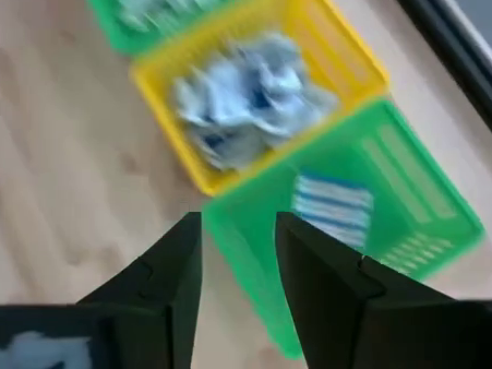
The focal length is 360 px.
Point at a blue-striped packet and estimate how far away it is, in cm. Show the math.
Pixel: (333, 210)
Edge pixels: (292, 202), (370, 219)
Span in the image = √((370 − 292)² + (219 − 202)²) = 80 px
Actual span ≈ 6.3 cm
Depth = focal length × actual span / span in the image = 360 × 6.3 / 80 = 28.4 cm
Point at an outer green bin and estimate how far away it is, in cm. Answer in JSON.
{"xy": [390, 183], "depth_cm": 27.9}
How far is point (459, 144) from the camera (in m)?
0.29
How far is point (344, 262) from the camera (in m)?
0.07
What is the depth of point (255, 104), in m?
0.25
